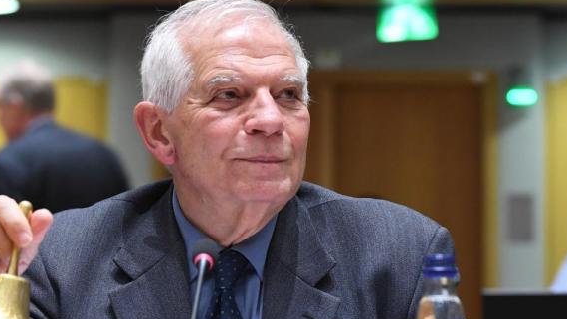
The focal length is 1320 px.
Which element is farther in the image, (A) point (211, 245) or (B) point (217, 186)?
(B) point (217, 186)

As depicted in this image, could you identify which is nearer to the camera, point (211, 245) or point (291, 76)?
point (211, 245)

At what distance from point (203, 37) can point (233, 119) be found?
4.8 inches

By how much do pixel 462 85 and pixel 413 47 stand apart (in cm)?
40

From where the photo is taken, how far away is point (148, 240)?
1826 mm

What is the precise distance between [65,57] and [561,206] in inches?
109

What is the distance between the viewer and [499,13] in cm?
702

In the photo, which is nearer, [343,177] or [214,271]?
[214,271]

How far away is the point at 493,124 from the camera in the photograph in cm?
711

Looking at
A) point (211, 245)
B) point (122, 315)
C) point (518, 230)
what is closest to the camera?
point (211, 245)

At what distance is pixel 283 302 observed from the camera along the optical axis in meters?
1.75

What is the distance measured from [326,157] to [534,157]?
43.4 inches

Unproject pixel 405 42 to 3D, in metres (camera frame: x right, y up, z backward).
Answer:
(0.64, 0.62, -6.99)

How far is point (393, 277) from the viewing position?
5.82 feet

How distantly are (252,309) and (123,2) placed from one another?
530cm

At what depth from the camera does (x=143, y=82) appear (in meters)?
1.95

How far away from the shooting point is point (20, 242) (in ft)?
4.27

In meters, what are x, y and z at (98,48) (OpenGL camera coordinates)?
(-1.00, 0.60, -7.15)

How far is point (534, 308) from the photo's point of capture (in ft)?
8.28

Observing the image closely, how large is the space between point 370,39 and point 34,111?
2.65 meters

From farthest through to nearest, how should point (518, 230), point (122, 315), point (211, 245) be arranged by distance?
point (518, 230) → point (122, 315) → point (211, 245)

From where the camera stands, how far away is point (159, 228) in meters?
1.85

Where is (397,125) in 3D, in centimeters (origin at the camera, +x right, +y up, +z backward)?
(62, 18, -725)
